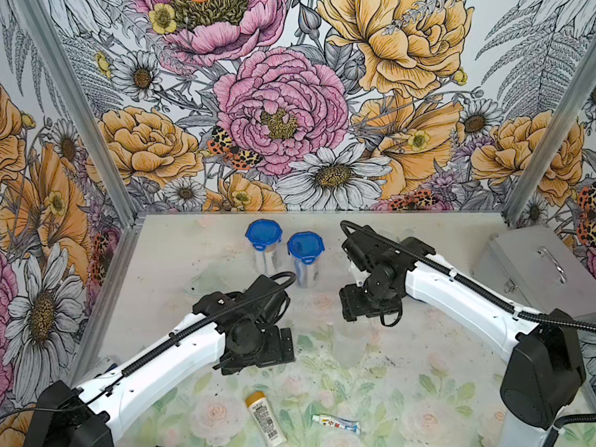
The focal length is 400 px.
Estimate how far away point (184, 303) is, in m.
1.027
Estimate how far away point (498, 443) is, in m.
0.626
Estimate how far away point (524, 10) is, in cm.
84.7
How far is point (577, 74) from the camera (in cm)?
93.9
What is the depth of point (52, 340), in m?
0.898
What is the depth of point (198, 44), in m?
0.890
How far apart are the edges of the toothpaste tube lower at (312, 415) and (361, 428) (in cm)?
10.4
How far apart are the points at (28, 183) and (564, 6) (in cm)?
116.6
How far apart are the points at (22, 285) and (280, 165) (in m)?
0.676
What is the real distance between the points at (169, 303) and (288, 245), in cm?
34.6
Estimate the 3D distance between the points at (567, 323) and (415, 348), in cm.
49.7
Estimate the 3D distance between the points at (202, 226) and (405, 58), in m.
0.717
